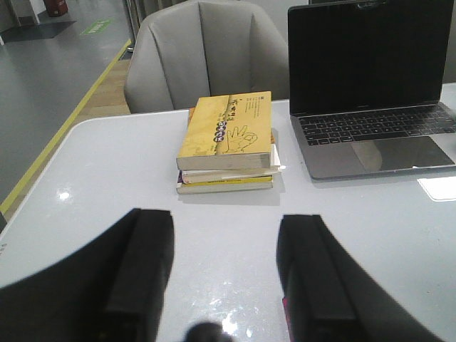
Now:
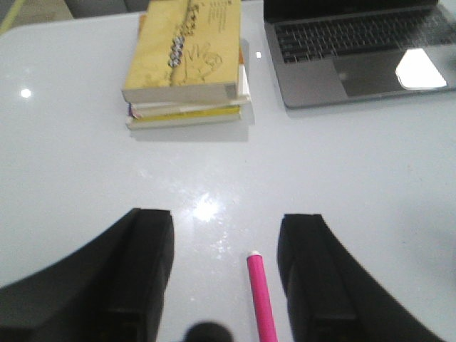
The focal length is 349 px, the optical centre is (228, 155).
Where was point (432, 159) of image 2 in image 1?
[447, 223]
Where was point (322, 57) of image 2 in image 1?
[341, 141]
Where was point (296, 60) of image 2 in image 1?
[319, 143]
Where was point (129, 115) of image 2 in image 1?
[179, 181]
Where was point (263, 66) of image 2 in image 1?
[290, 148]
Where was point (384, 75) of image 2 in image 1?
[397, 155]
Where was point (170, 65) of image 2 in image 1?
[215, 140]
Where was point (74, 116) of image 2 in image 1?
[131, 183]
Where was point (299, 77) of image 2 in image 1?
[322, 155]
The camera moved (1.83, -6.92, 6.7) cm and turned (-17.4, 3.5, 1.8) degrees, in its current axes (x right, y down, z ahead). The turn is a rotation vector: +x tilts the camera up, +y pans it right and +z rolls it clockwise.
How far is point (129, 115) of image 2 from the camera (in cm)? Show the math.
Match in image 1: (179, 181)
Lens distortion: small
Without the rotation = (179, 181) rotated by (17.4, -3.5, -1.8) degrees = (155, 75)
Parallax in y = 75 - 115 = -40 px
Pixels from centre = 75 - 155 = -80 px
Depth = (focal length × move down - pixels from centre × move ahead) / parallax = (349 × (-6.92) - (-80) × 6.7) / (-40) = (-2415.08 - (-536)) / (-40) = -1879.08 / (-40) = 47.0 cm
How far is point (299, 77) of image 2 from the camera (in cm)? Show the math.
Match in image 1: (322, 155)
Lens distortion: small
Without the rotation = (322, 155) rotated by (17.4, -3.5, -1.8) degrees = (302, 44)
Parallax in y = 44 - 77 = -33 px
Pixels from centre = 44 - 155 = -111 px
Depth = (focal length × move down - pixels from centre × move ahead) / parallax = (349 × (-6.92) - (-111) × 6.7) / (-33) = (-2415.08 - (-743.7)) / (-33) = -1671.38 / (-33) = 50.6 cm
